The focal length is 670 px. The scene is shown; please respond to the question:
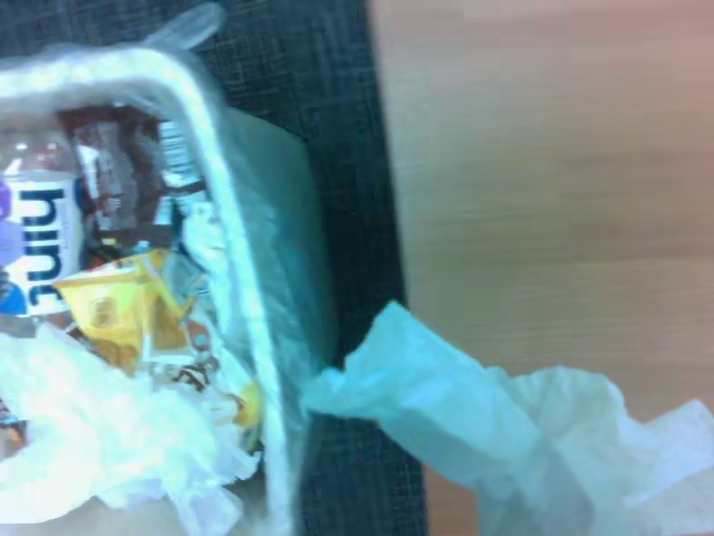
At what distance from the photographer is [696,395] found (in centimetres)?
28.2

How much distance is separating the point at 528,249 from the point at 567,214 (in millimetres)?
21

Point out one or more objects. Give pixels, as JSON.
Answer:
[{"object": "tissue", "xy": [502, 429]}]

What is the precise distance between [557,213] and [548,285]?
0.099 ft

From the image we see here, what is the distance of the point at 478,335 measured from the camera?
11.40 inches

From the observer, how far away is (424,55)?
0.278 metres

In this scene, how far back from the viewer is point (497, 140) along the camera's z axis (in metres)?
0.279

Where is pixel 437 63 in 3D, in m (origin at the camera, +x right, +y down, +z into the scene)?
(0.030, -0.086, 0.278)

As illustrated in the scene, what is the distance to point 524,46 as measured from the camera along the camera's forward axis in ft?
0.896

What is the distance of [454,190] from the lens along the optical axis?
284mm

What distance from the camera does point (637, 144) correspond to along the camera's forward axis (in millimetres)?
272

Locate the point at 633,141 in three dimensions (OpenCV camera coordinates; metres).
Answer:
(0.108, -0.053, 0.272)

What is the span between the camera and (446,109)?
280 mm

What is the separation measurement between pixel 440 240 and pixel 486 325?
42 mm

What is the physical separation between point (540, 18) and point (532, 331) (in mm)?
128
